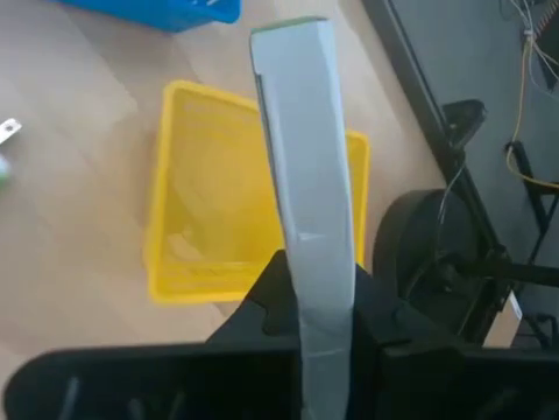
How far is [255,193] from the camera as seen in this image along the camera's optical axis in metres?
0.286

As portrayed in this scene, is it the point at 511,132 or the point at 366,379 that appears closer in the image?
the point at 366,379

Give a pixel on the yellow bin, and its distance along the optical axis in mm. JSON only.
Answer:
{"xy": [212, 210], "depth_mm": 265}

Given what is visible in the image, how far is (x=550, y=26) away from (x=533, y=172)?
121.2cm

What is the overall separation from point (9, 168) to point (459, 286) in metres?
0.375

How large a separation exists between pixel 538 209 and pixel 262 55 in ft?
11.158

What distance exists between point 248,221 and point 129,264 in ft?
0.290

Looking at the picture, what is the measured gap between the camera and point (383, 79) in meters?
0.377

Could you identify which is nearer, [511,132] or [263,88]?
[263,88]

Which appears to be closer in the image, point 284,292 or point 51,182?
point 284,292

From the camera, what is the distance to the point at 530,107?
2775 millimetres

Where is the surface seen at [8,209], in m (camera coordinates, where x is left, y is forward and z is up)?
(0.142, 0.197, 0.000)

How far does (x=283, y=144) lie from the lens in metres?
0.068

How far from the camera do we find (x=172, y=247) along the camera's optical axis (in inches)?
9.81

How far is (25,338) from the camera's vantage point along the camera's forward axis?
202 millimetres

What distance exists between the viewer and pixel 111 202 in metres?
0.227

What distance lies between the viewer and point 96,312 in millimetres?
222

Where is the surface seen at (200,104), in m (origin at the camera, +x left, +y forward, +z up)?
(0.045, 0.219, 0.061)

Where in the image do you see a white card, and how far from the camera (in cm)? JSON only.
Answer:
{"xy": [303, 152], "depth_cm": 6.8}
